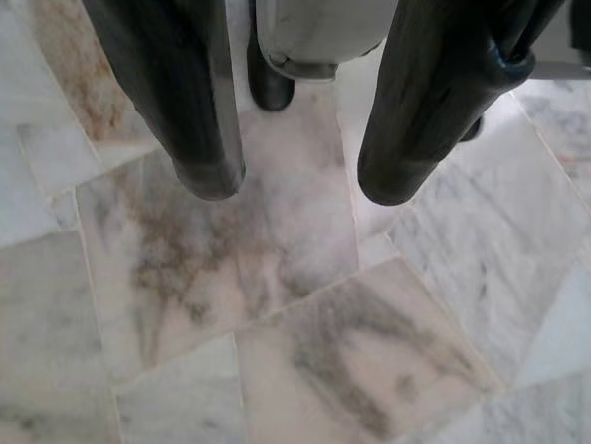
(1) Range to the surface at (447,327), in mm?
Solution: The surface at (447,327) sits 687 millimeters from the camera.
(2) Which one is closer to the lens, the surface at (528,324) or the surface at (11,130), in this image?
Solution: Depth-wise, of the surface at (528,324) and the surface at (11,130), the nearer is the surface at (11,130).
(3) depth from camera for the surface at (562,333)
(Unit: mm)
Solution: Measured from the camera, the surface at (562,333) is 715 millimeters away.
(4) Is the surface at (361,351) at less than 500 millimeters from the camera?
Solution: nope
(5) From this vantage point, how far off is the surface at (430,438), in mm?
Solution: The camera's distance to the surface at (430,438) comes out to 714 millimeters.
